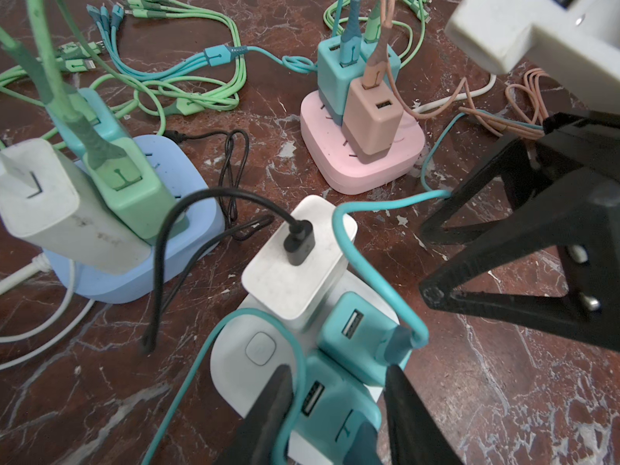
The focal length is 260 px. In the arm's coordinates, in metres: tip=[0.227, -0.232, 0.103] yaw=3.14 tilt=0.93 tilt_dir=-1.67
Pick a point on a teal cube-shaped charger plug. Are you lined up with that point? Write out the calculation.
Teal cube-shaped charger plug: pixel (332, 415)
Where the gripper would land if it went straight down: (332, 380)
Error right in the image: about 0.000 m
Error up in the image: about -0.012 m
Image right, in the arm's axes = (cos(yaw), sin(yaw)) = (cos(3.14), sin(3.14)) = (-1.000, 0.002)
Image up, in the arm's axes = (-sin(yaw), cos(yaw)) = (-0.002, -1.000)
Move = error right * image right + error up * image up = 0.000 * (-1.000, 0.002) + (-0.012) * (-0.002, -1.000) = (0.000, 0.012) m
Goal = tip + move = (0.227, -0.232) + (0.000, 0.012) = (0.227, -0.220) m
Length of the move = sqrt(0.000^2 + 0.012^2) = 0.012 m
Lined up (within 0.02 m)? 0.012 < 0.02, so yes
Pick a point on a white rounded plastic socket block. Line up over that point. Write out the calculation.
White rounded plastic socket block: pixel (231, 353)
Where the gripper would land if it went straight down: (332, 380)
Error right in the image: about -0.053 m
Error up in the image: about 0.012 m
Image right, in the arm's axes = (cos(yaw), sin(yaw)) = (cos(3.14), sin(3.14)) = (-1.000, 0.002)
Image up, in the arm's axes = (-sin(yaw), cos(yaw)) = (-0.002, -1.000)
Move = error right * image right + error up * image up = -0.053 * (-1.000, 0.002) + 0.012 * (-0.002, -1.000) = (0.053, -0.012) m
Goal = tip + move = (0.227, -0.232) + (0.053, -0.012) = (0.280, -0.244) m
Length of the move = sqrt(0.053^2 + (-0.012)^2) = 0.054 m
Lined up before moving (within 0.02 m)? 0.054 >= 0.02, so no
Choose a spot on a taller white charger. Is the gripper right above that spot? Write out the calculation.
Taller white charger: pixel (303, 274)
Where the gripper would land if it went straight down: (332, 380)
Error right in the image: about -0.014 m
Error up in the image: about 0.039 m
Image right, in the arm's axes = (cos(yaw), sin(yaw)) = (cos(3.14), sin(3.14)) = (-1.000, 0.002)
Image up, in the arm's axes = (-sin(yaw), cos(yaw)) = (-0.002, -1.000)
Move = error right * image right + error up * image up = -0.014 * (-1.000, 0.002) + 0.039 * (-0.002, -1.000) = (0.014, -0.039) m
Goal = tip + move = (0.227, -0.232) + (0.014, -0.039) = (0.241, -0.271) m
Length of the move = sqrt(0.014^2 + (-0.039)^2) = 0.041 m
Lined up (within 0.02 m)? 0.041 >= 0.02, so no
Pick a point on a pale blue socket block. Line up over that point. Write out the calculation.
Pale blue socket block: pixel (131, 281)
Where the gripper would land if it went straight down: (332, 380)
Error right in the image: about -0.119 m
Error up in the image: about 0.050 m
Image right, in the arm's axes = (cos(yaw), sin(yaw)) = (cos(3.14), sin(3.14)) = (-1.000, 0.002)
Image up, in the arm's axes = (-sin(yaw), cos(yaw)) = (-0.002, -1.000)
Move = error right * image right + error up * image up = -0.119 * (-1.000, 0.002) + 0.050 * (-0.002, -1.000) = (0.119, -0.050) m
Goal = tip + move = (0.227, -0.232) + (0.119, -0.050) = (0.346, -0.282) m
Length of the move = sqrt(0.119^2 + (-0.050)^2) = 0.129 m
Lined up before moving (within 0.02 m)? 0.129 >= 0.02, so no
